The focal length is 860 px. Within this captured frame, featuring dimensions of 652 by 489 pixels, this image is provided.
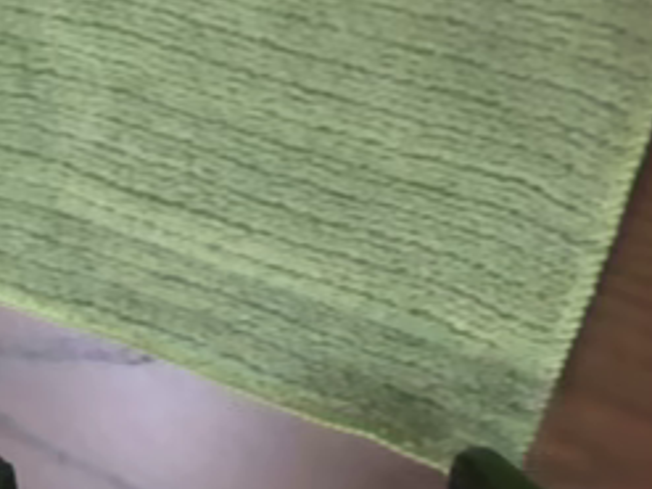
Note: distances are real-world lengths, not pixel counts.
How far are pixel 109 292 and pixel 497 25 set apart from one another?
0.121 meters

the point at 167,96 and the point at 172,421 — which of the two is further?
the point at 172,421

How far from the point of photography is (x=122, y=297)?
9.08 inches

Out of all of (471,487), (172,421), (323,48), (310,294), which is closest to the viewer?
(471,487)

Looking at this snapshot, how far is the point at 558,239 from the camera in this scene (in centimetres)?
20.5

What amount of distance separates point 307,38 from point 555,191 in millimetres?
66

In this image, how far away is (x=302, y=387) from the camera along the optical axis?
0.230 m

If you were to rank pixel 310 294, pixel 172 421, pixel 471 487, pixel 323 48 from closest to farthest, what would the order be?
pixel 471 487, pixel 323 48, pixel 310 294, pixel 172 421

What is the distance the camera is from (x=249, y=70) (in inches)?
8.01

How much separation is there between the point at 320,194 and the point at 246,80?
0.108 feet

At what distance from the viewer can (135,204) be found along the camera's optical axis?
220 mm

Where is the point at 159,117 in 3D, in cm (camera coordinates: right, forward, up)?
(-4.2, 21.1, 3.2)

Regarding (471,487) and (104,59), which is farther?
(104,59)

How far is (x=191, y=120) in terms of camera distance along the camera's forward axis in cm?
21.0

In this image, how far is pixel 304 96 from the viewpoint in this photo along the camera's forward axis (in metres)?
0.204

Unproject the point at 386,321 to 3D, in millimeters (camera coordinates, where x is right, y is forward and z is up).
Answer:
(14, 220, -19)

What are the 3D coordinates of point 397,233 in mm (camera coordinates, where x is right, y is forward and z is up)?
(16, 212, 3)

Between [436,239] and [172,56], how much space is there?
78mm

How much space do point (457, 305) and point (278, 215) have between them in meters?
0.049

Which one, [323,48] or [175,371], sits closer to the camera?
[323,48]

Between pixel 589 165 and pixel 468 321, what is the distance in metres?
0.047

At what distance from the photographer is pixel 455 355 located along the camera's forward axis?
0.721 ft

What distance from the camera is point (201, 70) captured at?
0.674 ft
